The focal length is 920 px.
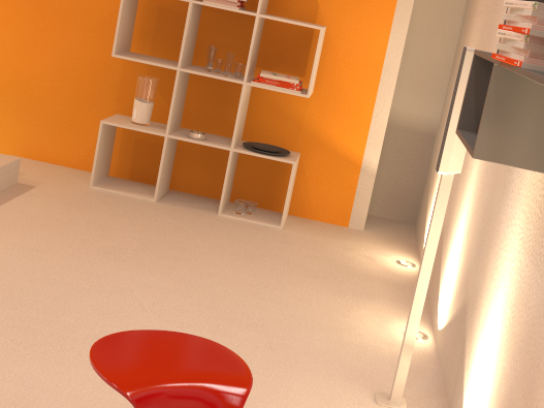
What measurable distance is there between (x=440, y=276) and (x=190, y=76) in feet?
7.24

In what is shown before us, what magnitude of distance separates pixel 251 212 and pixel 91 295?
1.88m

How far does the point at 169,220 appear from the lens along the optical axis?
5183 mm

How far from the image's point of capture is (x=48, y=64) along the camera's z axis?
581cm

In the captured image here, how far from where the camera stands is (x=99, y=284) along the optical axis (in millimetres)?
3992

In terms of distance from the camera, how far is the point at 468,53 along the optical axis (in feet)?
10.0

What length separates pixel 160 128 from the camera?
5.57 meters

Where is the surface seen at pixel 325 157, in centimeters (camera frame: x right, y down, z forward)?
(34, -29, 575)

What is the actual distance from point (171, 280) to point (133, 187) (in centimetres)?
160

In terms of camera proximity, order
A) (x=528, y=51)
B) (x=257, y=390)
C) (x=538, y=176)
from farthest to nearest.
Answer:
(x=257, y=390), (x=538, y=176), (x=528, y=51)

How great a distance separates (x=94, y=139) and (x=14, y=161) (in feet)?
2.51

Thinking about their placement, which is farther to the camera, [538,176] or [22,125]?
[22,125]

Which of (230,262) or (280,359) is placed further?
(230,262)

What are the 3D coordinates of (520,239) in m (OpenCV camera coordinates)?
(0.75, 0.11, 2.75)

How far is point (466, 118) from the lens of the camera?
2.78 m

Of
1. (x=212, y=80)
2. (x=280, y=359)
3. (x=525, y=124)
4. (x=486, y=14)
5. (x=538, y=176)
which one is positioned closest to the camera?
(x=525, y=124)

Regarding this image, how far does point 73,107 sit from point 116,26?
590 millimetres

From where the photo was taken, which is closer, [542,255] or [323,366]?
[542,255]

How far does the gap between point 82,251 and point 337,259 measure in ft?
4.69

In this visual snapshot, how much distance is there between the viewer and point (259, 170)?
5812mm

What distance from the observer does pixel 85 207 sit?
16.8ft

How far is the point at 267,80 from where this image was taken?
17.4 ft

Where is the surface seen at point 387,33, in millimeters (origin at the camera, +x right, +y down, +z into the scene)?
(710, -1046, 5546)
